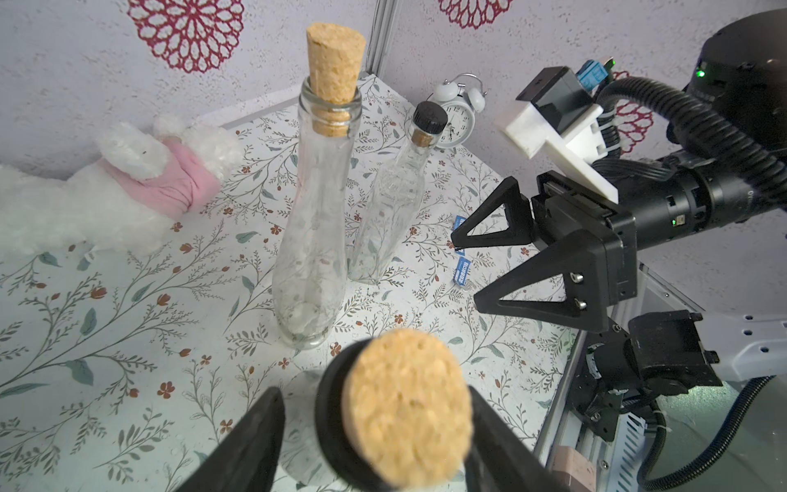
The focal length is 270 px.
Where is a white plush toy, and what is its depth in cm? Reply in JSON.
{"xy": [116, 207], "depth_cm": 30.8}
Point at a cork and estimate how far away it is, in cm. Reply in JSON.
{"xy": [337, 43], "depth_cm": 10.0}
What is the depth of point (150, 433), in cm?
28.7
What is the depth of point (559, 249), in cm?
17.5
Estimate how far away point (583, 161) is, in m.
0.19
